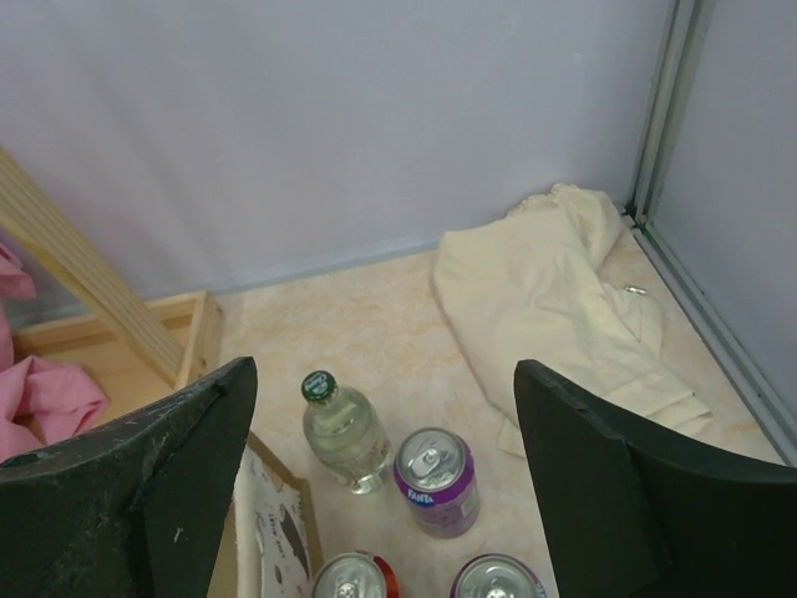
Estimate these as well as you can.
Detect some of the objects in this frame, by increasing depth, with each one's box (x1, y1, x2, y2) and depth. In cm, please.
1. purple soda can: [394, 427, 479, 538]; 37.6 cm
2. clear glass bottle: [301, 370, 394, 495]; 40.0 cm
3. beige cloth: [432, 184, 711, 456]; 55.4 cm
4. pink cloth: [0, 244, 108, 462]; 61.0 cm

